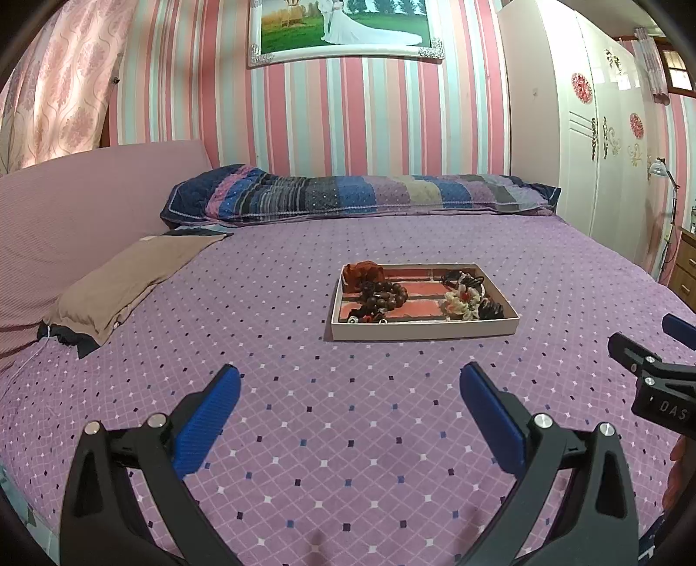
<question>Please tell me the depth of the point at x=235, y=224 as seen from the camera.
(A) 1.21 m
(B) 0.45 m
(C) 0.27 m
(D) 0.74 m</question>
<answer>(A) 1.21 m</answer>
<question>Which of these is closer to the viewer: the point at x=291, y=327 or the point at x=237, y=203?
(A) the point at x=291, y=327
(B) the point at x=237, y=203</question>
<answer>(A) the point at x=291, y=327</answer>
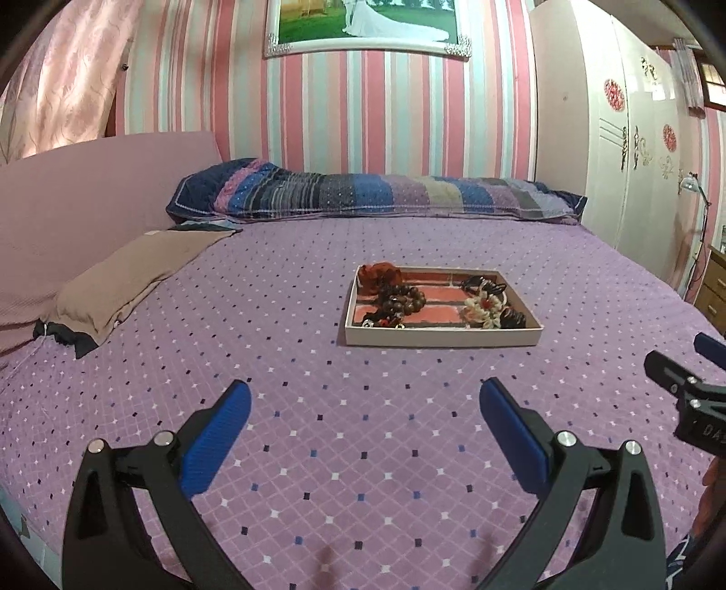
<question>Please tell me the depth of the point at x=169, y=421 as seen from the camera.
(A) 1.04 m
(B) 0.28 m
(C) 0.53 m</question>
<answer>(B) 0.28 m</answer>
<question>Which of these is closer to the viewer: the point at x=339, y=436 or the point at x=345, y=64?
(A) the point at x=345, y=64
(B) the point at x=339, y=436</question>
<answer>(B) the point at x=339, y=436</answer>
